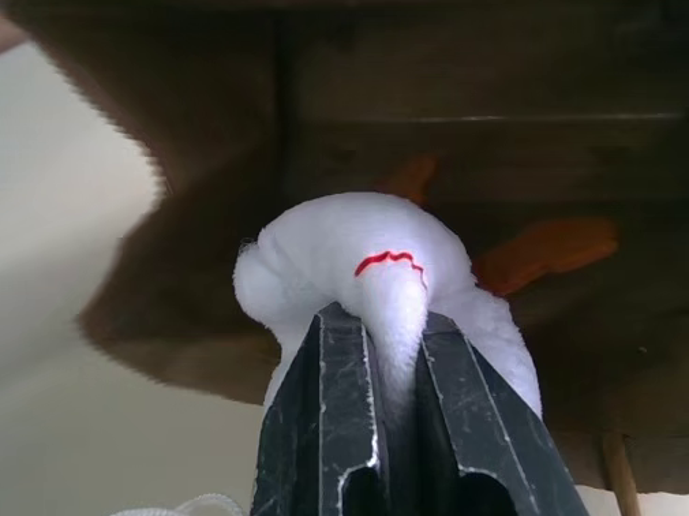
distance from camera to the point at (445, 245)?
105 mm from the camera.
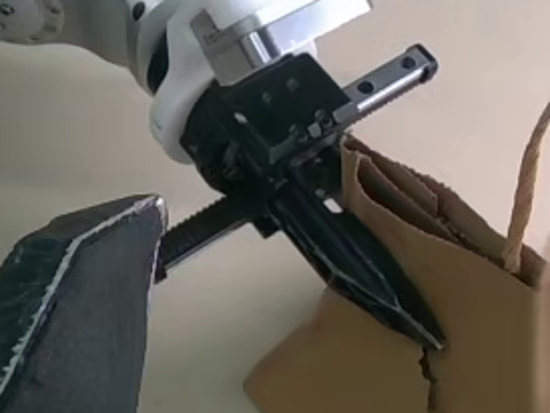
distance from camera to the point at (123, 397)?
88 mm from the camera.
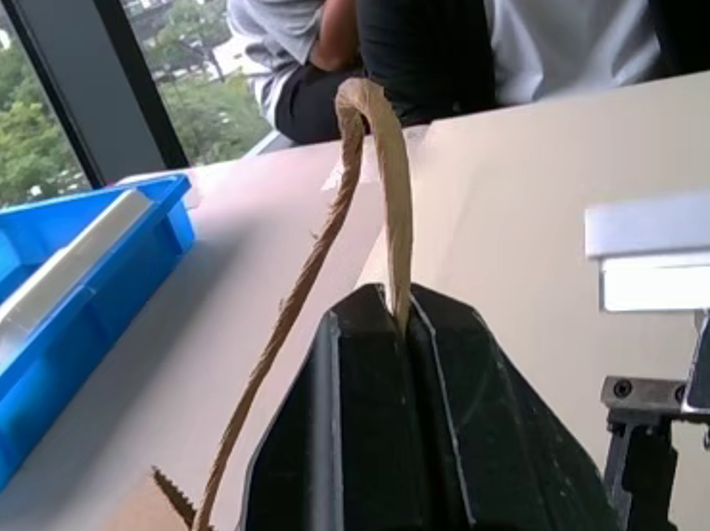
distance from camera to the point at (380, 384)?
69 mm from the camera.
